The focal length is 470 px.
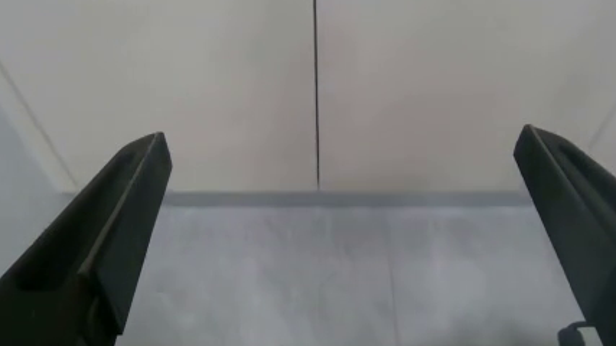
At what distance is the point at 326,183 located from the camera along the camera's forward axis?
79.7 centimetres

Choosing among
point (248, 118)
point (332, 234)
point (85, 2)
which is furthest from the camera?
point (332, 234)

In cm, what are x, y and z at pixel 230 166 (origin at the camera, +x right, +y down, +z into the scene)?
(-12.6, -1.1, 76.2)

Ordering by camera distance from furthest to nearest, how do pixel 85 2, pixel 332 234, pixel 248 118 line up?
pixel 332 234 > pixel 248 118 > pixel 85 2

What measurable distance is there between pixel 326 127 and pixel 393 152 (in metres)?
0.117

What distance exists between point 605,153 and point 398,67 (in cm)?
38.5

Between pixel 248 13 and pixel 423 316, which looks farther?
pixel 423 316

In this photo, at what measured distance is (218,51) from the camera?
0.583 meters

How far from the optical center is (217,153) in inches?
29.00

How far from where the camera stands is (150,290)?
847 mm

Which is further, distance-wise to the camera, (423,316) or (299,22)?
(423,316)

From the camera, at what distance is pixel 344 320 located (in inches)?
31.63

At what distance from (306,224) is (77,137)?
0.437 metres

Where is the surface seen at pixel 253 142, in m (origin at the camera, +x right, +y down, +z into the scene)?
(-0.083, -0.048, 0.714)

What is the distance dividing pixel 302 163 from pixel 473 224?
38.6 centimetres

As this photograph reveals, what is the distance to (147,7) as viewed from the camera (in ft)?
1.758

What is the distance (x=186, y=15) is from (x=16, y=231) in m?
0.444

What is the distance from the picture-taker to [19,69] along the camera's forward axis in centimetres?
61.2

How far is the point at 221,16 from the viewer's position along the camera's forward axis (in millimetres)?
544

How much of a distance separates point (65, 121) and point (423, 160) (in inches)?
21.51

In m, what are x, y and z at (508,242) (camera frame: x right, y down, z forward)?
(0.379, 0.131, 0.882)

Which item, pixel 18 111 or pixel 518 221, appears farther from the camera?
pixel 518 221

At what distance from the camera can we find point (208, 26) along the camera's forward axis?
555mm
